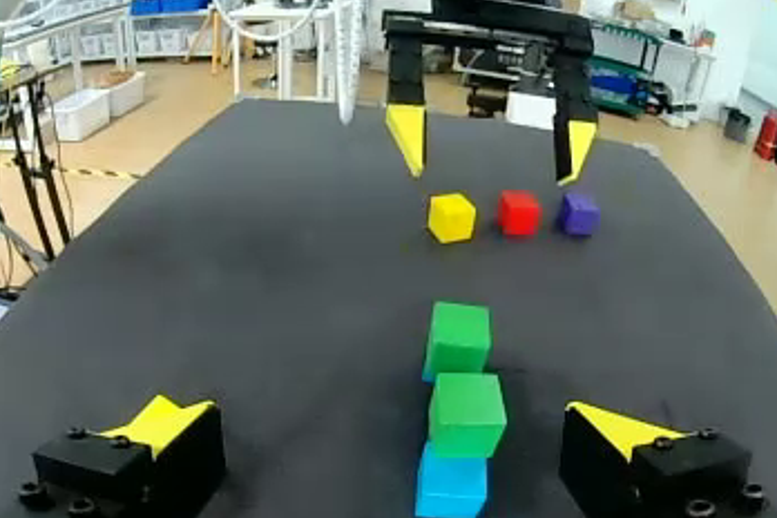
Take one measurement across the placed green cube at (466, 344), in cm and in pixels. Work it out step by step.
Actual span ≈ 3.3 cm
Edge pixels: (427, 339), (491, 348)
Span in pixels = √((491 - 427)² + (348 - 339)²) = 65 px
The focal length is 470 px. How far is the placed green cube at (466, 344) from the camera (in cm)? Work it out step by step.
Distance from the camera = focal length × actual span / span in pixels = 470 × 3.3 / 65 = 23.9 cm
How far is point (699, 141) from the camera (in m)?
3.45
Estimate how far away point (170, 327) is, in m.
0.29
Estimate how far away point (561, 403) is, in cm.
27.7
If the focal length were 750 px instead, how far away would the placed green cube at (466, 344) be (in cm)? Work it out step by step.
Distance from the camera = focal length × actual span / span in pixels = 750 × 3.3 / 65 = 38.1 cm
